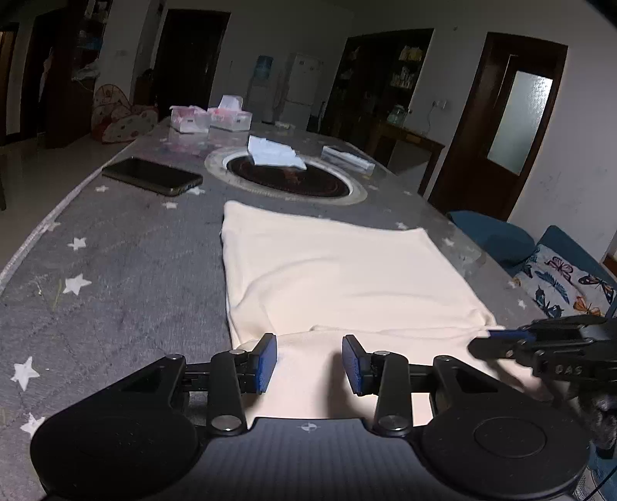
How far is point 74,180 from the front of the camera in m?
1.639

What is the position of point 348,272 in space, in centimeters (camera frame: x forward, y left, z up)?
(28.1, -3.7, -0.1)

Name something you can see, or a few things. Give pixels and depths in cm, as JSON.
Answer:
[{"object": "white packet", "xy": [276, 152], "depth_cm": 61.1}, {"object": "white bar", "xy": [347, 158], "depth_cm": 74.2}, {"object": "round inset burner", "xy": [287, 179], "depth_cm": 50.0}, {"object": "grey star-patterned table", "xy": [116, 270], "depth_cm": 20.3}, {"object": "cream garment", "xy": [332, 278], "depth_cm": 26.4}, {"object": "black phone", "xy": [152, 175], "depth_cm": 35.2}]

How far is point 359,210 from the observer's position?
1.479 ft

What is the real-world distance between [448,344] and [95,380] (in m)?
0.260

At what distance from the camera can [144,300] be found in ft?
0.619

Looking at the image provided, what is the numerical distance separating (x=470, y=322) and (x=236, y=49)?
505.2 centimetres

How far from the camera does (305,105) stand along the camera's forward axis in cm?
406.9

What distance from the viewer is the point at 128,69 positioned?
99.77 inches

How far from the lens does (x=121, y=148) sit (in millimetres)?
2347

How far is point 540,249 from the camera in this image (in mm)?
1296

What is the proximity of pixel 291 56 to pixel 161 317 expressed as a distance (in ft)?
16.108

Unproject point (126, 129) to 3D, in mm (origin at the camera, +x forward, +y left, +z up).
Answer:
(2472, 2098, 1618)

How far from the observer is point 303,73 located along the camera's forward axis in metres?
3.712

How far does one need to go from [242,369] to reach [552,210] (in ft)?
6.927

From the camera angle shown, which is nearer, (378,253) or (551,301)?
(378,253)

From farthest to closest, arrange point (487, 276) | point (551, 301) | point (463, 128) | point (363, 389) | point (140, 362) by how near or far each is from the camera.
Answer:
point (463, 128) > point (551, 301) > point (487, 276) > point (140, 362) > point (363, 389)

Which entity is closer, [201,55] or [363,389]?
[363,389]
